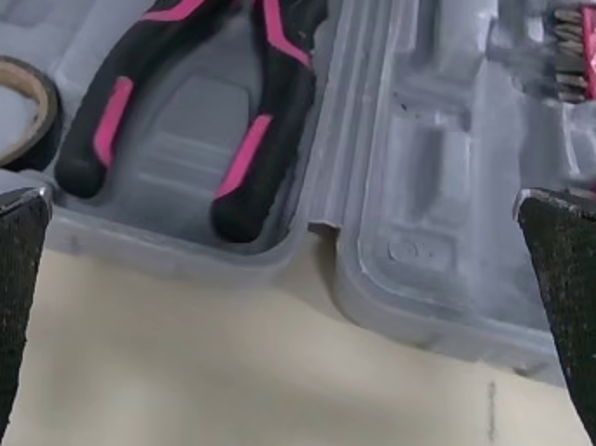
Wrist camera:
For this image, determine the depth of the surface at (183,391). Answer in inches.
That's 6.8in.
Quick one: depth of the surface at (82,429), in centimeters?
About 16.1cm from the camera.
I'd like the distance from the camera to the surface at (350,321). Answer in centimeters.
Roughly 18.6cm from the viewpoint.
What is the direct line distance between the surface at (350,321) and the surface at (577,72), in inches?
Close to 4.4in.
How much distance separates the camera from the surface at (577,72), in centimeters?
I'd estimate 22.5cm.
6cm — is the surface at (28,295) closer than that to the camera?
no
